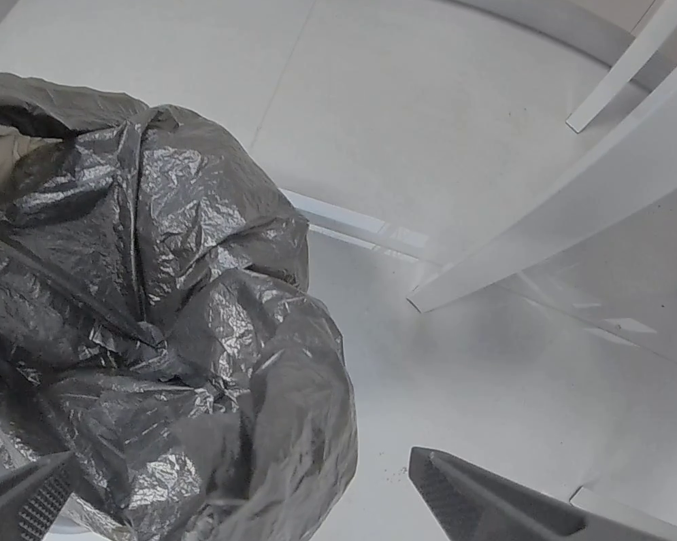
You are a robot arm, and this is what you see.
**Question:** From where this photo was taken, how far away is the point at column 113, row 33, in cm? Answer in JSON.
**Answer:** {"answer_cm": 47.7}

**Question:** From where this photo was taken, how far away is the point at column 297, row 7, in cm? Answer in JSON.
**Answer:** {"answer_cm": 49.6}

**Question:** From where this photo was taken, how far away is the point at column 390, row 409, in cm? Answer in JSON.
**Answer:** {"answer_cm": 37.9}

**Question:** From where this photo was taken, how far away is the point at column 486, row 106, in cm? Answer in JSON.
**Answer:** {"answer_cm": 47.0}

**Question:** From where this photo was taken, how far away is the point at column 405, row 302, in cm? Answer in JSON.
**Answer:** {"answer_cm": 40.5}

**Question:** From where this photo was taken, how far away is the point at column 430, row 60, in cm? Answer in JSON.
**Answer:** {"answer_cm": 48.1}

